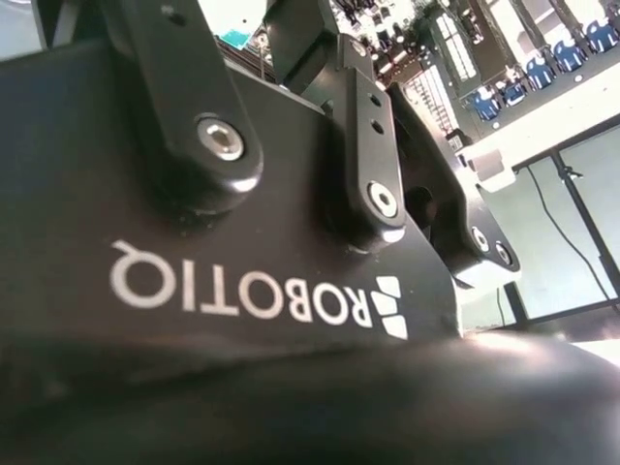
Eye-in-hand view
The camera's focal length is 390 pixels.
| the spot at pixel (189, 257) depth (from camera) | 62 millimetres. |
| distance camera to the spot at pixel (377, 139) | 99 millimetres. |
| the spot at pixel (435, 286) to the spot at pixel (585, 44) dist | 311 millimetres. |
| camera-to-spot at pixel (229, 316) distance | 62 millimetres. |
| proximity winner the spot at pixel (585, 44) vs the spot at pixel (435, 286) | The spot at pixel (435, 286). |
